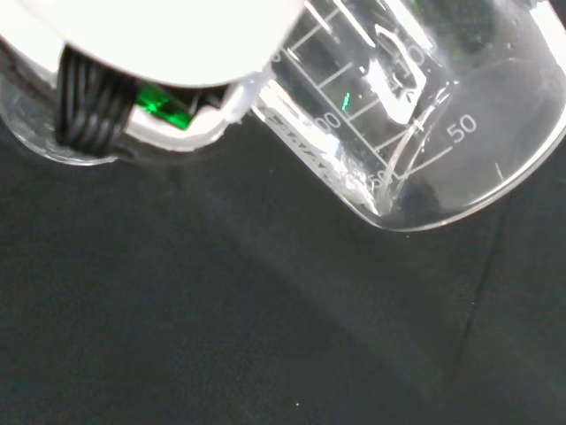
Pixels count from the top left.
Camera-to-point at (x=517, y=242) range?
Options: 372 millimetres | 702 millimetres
372 millimetres
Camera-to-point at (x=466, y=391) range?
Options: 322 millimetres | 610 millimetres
322 millimetres
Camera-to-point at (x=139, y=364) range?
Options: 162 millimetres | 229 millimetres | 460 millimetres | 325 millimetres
229 millimetres
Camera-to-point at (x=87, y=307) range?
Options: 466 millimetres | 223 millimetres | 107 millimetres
223 millimetres
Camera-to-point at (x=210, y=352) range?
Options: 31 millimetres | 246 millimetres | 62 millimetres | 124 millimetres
246 millimetres
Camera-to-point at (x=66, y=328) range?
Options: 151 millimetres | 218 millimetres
218 millimetres
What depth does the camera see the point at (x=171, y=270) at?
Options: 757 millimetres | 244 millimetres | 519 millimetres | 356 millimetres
244 millimetres
